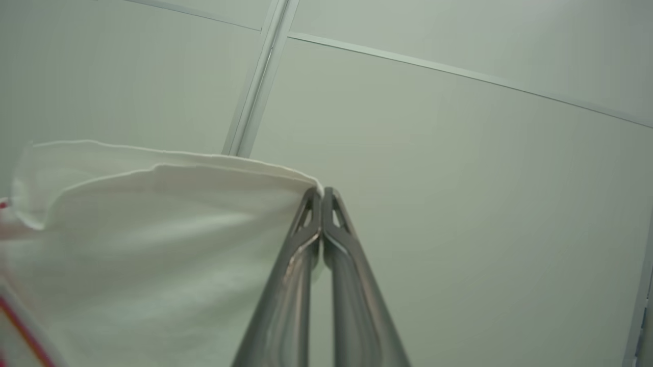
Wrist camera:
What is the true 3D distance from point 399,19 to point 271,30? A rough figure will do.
14 inches
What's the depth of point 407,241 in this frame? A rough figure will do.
25 inches
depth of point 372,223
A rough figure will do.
25 inches
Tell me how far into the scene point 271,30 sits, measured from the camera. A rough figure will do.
27 inches
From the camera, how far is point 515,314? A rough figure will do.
24 inches
